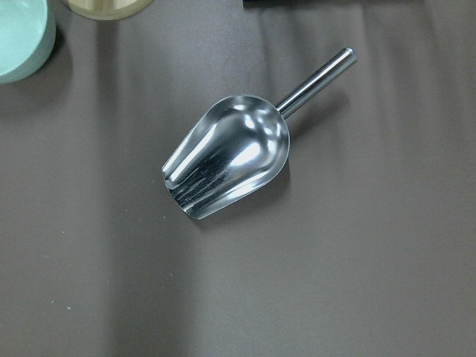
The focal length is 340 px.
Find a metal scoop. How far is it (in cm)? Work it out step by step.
Position in the image: (235, 150)
Edge pixels: (231, 96), (288, 149)
Size in pixels = √((288 - 231)² + (149 - 96)²) = 78 px
Actual size ≈ 7.9 cm
Depth = focal length × actual size / size in pixels = 340 × 7.9 / 78 = 34.4 cm
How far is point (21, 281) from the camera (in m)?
0.37
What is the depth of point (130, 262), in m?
0.37
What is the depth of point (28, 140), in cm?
39.1
